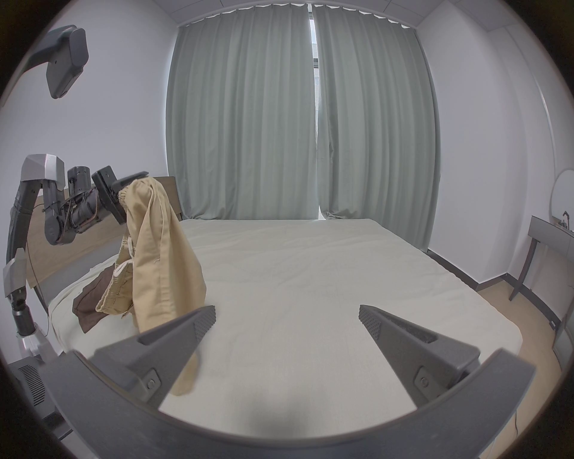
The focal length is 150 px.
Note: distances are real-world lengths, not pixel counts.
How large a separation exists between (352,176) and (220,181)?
1.222 meters

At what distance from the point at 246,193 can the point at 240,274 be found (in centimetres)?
99.3

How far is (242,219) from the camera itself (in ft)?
4.929

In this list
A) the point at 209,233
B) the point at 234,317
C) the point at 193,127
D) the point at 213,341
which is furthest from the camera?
the point at 193,127

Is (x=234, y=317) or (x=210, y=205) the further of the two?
(x=210, y=205)

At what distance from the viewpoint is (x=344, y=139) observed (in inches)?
46.48

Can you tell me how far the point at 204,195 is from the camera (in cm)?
142.6

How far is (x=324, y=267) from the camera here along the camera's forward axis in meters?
0.651

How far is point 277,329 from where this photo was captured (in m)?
0.367

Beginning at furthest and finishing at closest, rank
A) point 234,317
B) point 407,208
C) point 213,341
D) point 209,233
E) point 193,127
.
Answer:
point 407,208
point 193,127
point 209,233
point 234,317
point 213,341

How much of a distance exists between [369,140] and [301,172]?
0.714 metres

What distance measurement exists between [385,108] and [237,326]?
1.902 m

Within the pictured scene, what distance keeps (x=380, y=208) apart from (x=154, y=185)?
66.07 inches

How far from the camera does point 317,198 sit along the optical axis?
4.653 feet

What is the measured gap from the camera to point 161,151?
120.0cm

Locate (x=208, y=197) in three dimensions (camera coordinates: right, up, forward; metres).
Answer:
(-0.780, 0.326, 1.438)

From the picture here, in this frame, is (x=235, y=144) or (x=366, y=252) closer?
(x=366, y=252)

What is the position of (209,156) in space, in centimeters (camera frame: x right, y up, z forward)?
(-73.5, 70.2, 130.4)

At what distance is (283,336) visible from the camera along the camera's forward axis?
1.134 feet

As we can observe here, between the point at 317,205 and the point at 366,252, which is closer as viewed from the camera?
the point at 366,252

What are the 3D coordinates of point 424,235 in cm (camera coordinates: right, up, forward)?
(159.3, -5.8, 141.4)

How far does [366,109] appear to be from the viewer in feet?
3.574

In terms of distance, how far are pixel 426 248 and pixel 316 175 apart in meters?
1.562
